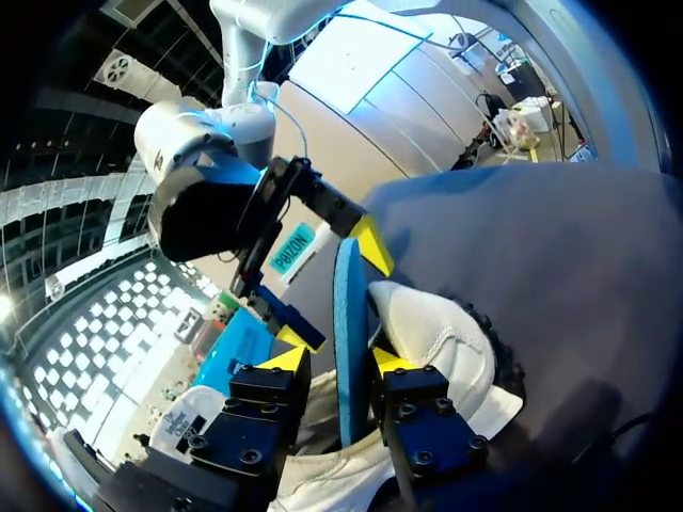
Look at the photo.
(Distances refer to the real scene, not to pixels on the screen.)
- So how far is point x=474, y=193 from point x=510, y=350? Tell me briefly.
- Between point x=474, y=193 and point x=510, y=350, the distance is 25.3 centimetres.
- What's the spatial distance between point x=448, y=194 and point x=244, y=358? Use a full sentence.
- Measured point to point, point x=448, y=194 and point x=244, y=358 are 58.4 centimetres apart.
- I need to know which of point x=244, y=358 and point x=474, y=193 is farther from the camera. Use a full sentence.
- When point x=244, y=358 and point x=474, y=193 are compared by camera distance, the farther is point x=244, y=358.
